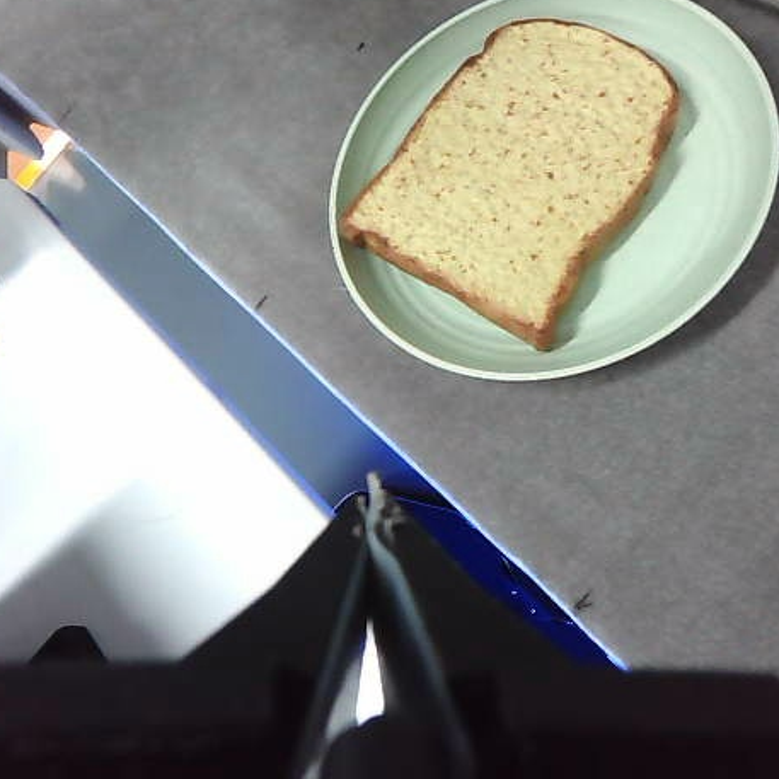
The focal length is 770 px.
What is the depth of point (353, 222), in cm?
36.8
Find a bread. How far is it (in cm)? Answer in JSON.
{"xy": [527, 161], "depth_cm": 35.1}
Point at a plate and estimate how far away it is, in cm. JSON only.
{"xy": [694, 229], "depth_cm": 33.1}
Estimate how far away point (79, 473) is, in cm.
41.2
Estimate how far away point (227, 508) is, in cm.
37.6
